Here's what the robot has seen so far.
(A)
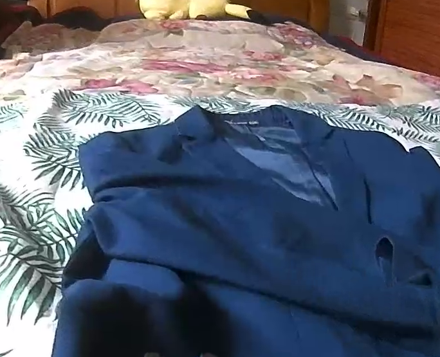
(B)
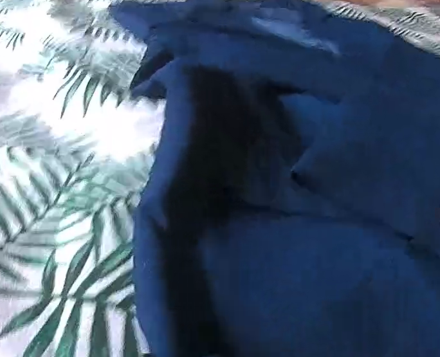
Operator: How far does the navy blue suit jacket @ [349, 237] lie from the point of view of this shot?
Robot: 17.5 centimetres
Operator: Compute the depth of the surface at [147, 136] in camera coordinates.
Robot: 23.1 centimetres
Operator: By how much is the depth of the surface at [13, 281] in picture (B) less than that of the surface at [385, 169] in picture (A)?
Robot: 33.4 centimetres
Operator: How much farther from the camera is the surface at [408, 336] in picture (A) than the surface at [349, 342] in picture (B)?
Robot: 7.8 centimetres
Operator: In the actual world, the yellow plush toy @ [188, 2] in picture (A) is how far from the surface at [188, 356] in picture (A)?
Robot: 171.3 centimetres
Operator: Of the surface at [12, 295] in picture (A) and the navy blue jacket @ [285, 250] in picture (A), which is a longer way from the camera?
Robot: the navy blue jacket @ [285, 250] in picture (A)
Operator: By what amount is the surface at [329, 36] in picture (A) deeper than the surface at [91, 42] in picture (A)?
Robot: 44.6 centimetres
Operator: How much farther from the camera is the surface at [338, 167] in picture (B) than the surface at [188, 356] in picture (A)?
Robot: 3.1 centimetres
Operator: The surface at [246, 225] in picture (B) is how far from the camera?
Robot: 17.0 centimetres
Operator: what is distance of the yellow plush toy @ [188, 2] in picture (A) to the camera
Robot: 164.1 centimetres
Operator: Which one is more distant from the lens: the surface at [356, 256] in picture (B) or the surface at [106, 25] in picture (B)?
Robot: the surface at [106, 25] in picture (B)
